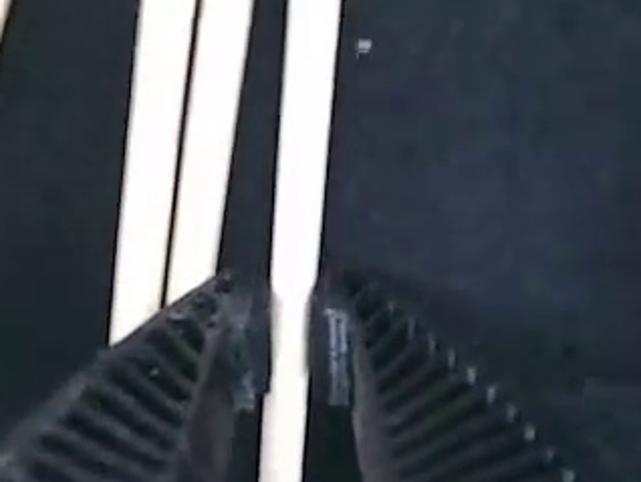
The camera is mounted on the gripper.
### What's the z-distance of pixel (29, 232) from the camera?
About 122 millimetres from the camera.

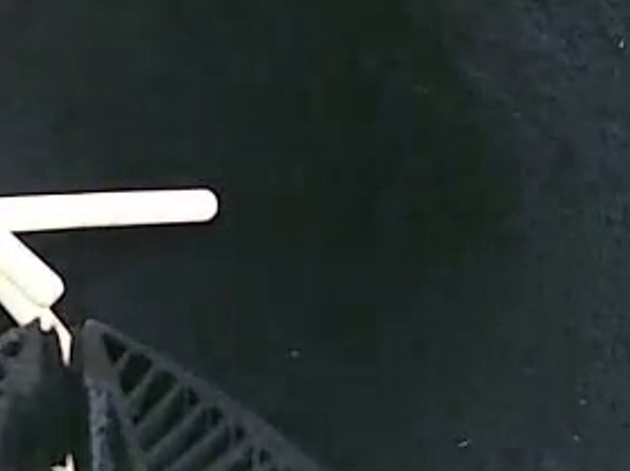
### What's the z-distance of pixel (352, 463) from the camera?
About 185 millimetres from the camera.

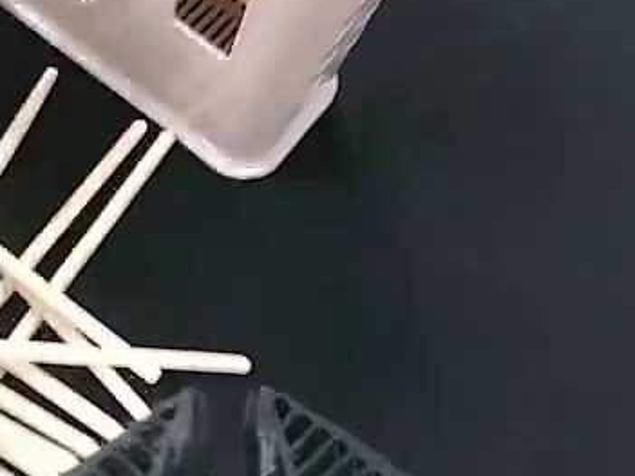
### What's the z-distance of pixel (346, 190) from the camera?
About 325 millimetres from the camera.

